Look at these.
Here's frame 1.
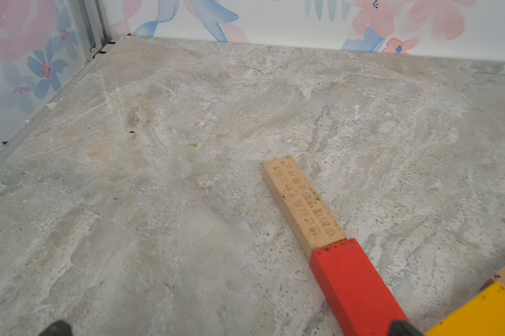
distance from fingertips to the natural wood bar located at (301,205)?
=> Approx. 5.2 inches
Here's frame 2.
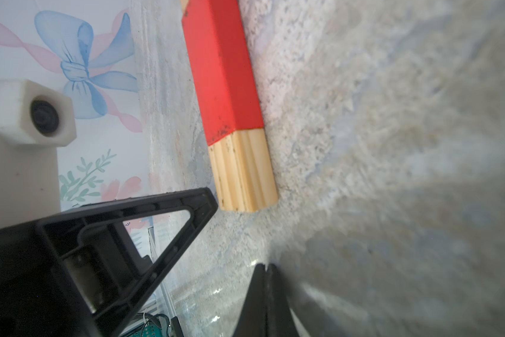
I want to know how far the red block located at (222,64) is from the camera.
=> Approx. 3.0 inches
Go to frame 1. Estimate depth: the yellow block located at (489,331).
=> Approx. 6.3 inches
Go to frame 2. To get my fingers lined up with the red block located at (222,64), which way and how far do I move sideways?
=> 0.7 inches to the left
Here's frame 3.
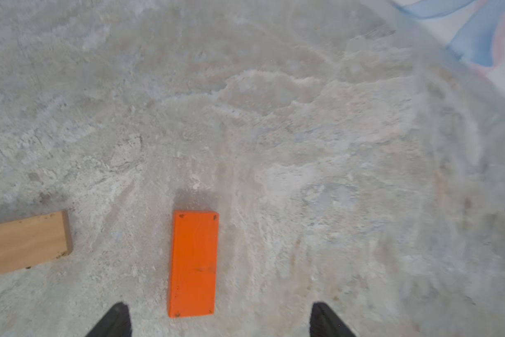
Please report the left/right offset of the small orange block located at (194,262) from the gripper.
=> 0.7 inches to the left
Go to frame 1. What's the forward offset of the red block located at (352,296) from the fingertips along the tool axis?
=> Approx. 2.3 inches
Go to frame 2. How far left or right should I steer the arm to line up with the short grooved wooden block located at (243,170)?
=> 0.4 inches to the left
